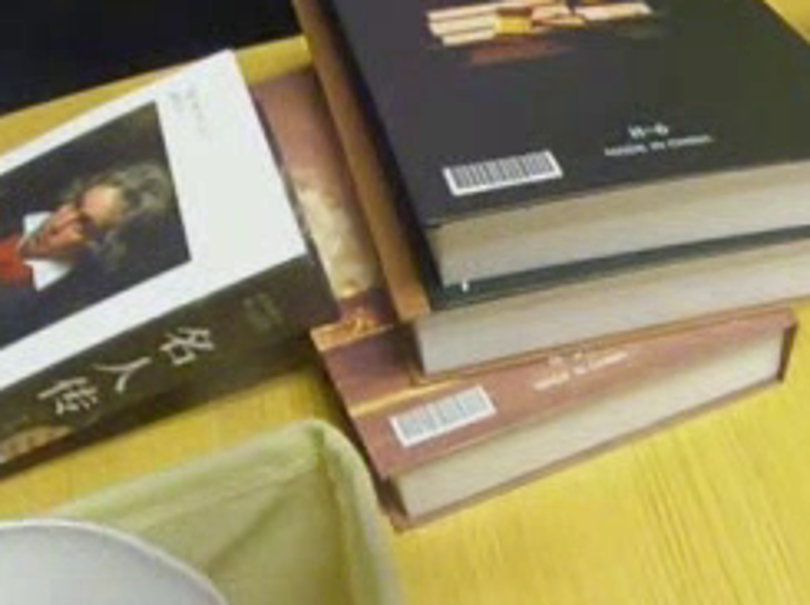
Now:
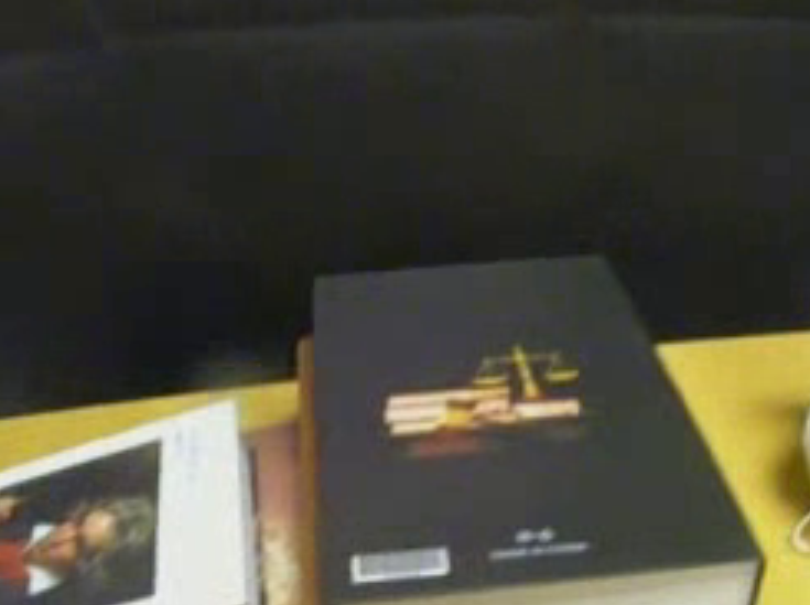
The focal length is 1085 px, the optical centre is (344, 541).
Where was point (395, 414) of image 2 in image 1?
[441, 27]
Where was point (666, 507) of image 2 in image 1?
[779, 97]
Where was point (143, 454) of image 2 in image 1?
[137, 120]
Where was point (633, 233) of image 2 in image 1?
out of view
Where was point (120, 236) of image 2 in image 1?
out of view
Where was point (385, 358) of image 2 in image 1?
out of view
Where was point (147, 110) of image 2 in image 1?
out of view
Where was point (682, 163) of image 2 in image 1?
out of view
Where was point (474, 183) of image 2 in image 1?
out of view
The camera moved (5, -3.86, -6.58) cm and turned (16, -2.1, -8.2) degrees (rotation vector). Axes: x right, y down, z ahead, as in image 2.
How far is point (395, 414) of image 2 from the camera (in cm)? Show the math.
In image 1: (441, 27)
Lens distortion: too large to triangulate
Estimated depth ~ 47.4 cm
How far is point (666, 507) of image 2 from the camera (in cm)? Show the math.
In image 1: (779, 97)
Lens distortion: too large to triangulate
Estimated depth ~ 40.6 cm
